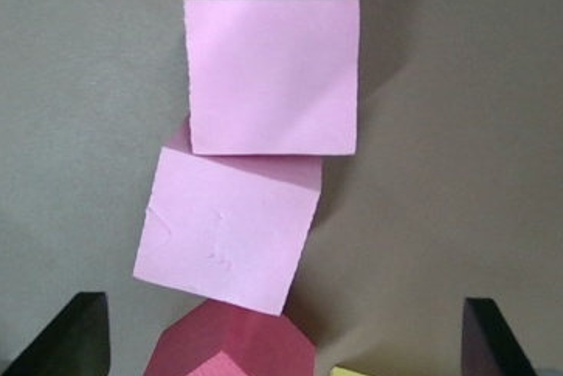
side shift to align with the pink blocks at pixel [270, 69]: 0.009 m left
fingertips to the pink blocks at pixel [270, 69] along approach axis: 0.061 m
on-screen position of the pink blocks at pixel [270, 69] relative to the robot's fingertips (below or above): above
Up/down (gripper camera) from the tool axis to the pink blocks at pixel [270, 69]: up
